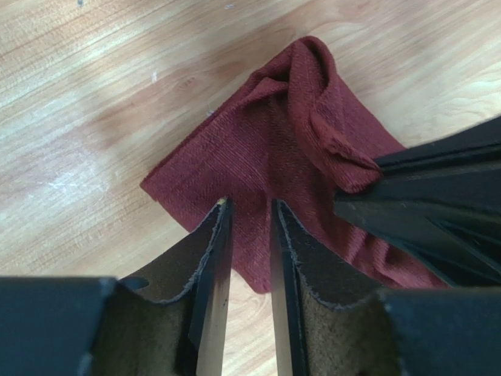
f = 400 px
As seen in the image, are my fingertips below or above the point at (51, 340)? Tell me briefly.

The fingertips appear above the point at (51, 340) in the image.

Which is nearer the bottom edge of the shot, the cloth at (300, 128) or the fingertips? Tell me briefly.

The fingertips are nearer the bottom of the shot than the cloth at (300, 128).

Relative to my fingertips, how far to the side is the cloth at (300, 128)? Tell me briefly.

About 1.7 centimetres to the right, I think.

